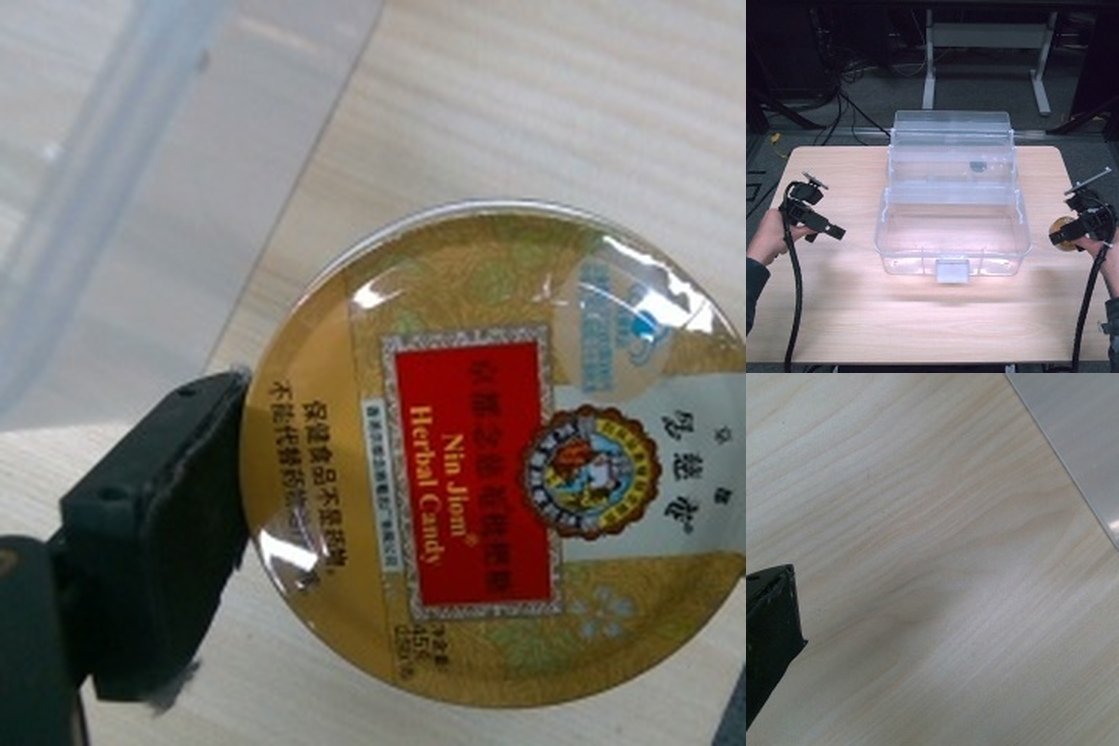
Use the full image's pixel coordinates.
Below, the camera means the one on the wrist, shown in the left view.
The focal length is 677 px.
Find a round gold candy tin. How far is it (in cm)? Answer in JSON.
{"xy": [504, 452], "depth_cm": 7.6}
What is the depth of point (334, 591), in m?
0.08
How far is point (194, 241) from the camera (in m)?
0.21
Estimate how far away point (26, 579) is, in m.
0.06
